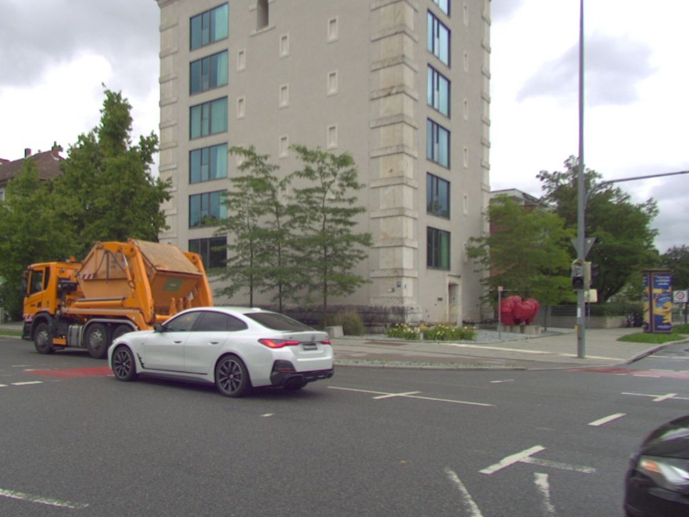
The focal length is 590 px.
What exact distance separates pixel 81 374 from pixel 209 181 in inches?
1017

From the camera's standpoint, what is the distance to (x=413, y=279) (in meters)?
30.7

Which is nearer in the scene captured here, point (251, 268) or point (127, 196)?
point (127, 196)

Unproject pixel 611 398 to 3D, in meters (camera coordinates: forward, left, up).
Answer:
(11.20, -4.64, -2.41)

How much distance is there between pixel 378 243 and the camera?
99.8ft

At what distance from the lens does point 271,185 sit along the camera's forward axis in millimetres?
28877

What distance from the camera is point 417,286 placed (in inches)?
1226

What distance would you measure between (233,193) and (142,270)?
66.9 feet

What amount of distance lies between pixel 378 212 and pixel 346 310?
18.6ft

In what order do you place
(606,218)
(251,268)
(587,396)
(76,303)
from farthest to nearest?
(606,218)
(251,268)
(76,303)
(587,396)

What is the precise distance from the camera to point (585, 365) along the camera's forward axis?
19.1 m

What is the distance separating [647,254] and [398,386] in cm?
4363

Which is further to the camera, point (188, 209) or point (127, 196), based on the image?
point (188, 209)

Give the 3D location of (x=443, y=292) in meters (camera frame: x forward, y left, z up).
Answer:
(34.09, -5.40, -1.88)

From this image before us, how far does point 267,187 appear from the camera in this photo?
28.6 meters

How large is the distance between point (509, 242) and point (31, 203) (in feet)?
87.3

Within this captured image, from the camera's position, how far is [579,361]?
20239 mm

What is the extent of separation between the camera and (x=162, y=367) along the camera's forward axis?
33.7 feet

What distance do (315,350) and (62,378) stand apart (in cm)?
592

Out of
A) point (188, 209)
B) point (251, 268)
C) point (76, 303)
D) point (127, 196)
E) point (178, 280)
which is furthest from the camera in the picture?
point (188, 209)

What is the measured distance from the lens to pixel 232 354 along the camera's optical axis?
9.30 meters

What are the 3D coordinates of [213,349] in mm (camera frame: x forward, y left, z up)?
(9490, 2141, -1444)

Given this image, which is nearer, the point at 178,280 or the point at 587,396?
the point at 587,396
